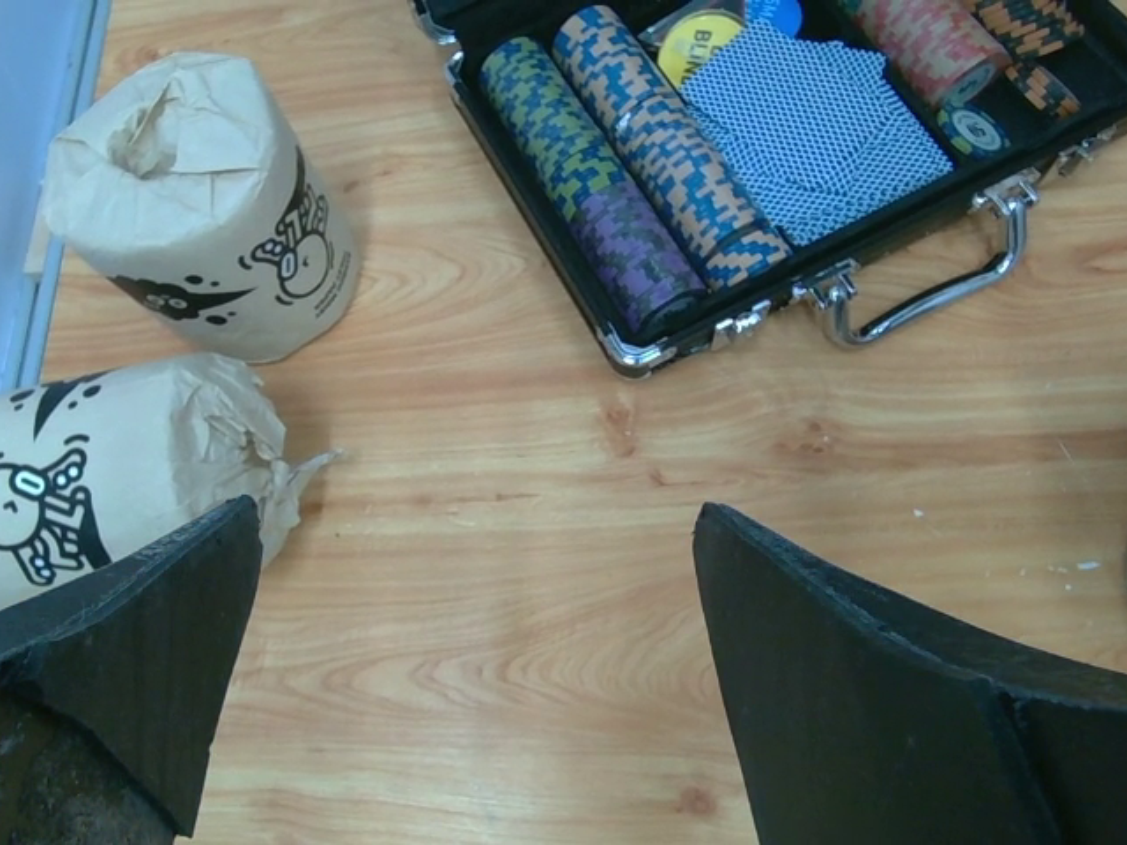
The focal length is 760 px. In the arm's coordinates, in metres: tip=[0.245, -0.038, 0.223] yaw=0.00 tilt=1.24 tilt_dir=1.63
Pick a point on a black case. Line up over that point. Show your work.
Black case: at (1120, 74)
Where the gripper would land: (553, 624)
Gap right in the image: about 0.282 m
Gap up in the image: about 0.255 m
Image right, in the arm's axes = (cos(yaw), sin(yaw)) = (cos(0.00), sin(0.00)) = (1.000, 0.000)
Image up, in the arm's axes = (-sin(yaw), cos(yaw)) = (0.000, 1.000)
Move = gap right * image right + gap up * image up = 0.282 * (1.000, 0.000) + 0.255 * (0.000, 1.000) = (0.282, 0.255) m
New position = tip + move = (0.245, -0.038) + (0.282, 0.255) = (0.527, 0.217) m
Distance to move = sqrt(0.282^2 + 0.255^2) = 0.380 m
Lined up to begin with (within 0.02 m)? 0.380 >= 0.02, so no
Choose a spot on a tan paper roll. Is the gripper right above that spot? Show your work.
Tan paper roll: at (67, 467)
Where the gripper would land: (553, 624)
Gap right in the image: about -0.180 m
Gap up in the image: about 0.050 m
Image right, in the arm's axes = (cos(yaw), sin(yaw)) = (cos(0.00), sin(0.00)) = (1.000, 0.000)
Image up, in the arm's axes = (-sin(yaw), cos(yaw)) = (0.000, 1.000)
Move = gap right * image right + gap up * image up = -0.180 * (1.000, 0.000) + 0.050 * (0.000, 1.000) = (-0.180, 0.050) m
New position = tip + move = (0.245, -0.038) + (-0.180, 0.050) = (0.065, 0.012) m
Distance to move = sqrt((-0.180)^2 + 0.050^2) = 0.187 m
Lined up (within 0.02 m)? 0.187 >= 0.02, so no
